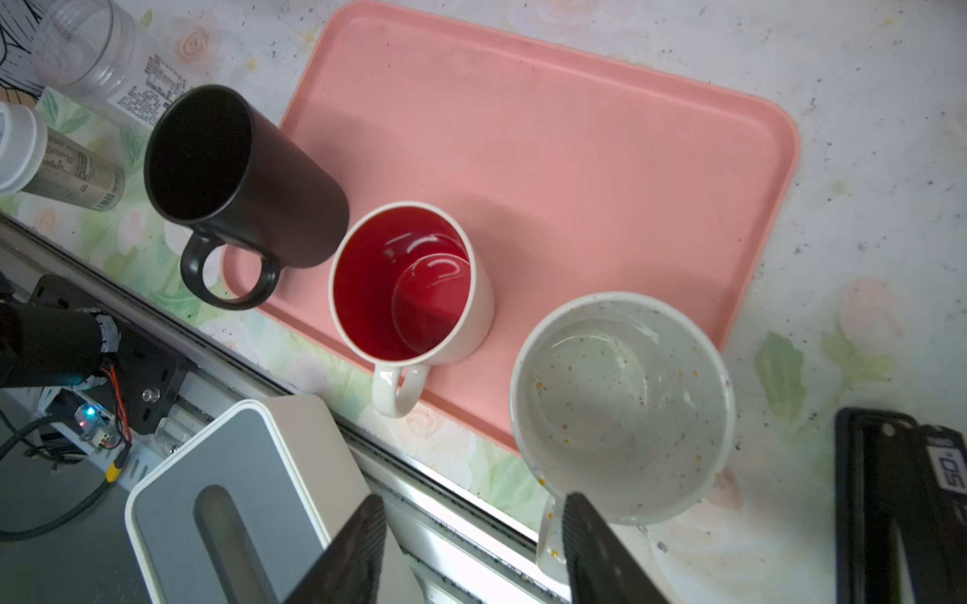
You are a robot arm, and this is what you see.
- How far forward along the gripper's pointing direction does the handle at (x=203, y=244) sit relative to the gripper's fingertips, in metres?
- 0.149 m
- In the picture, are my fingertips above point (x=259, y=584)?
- Yes
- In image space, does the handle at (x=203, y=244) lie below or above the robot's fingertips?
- Above
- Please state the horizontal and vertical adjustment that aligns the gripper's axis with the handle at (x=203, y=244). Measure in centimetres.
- Left: 16.6 cm and up: 3.2 cm
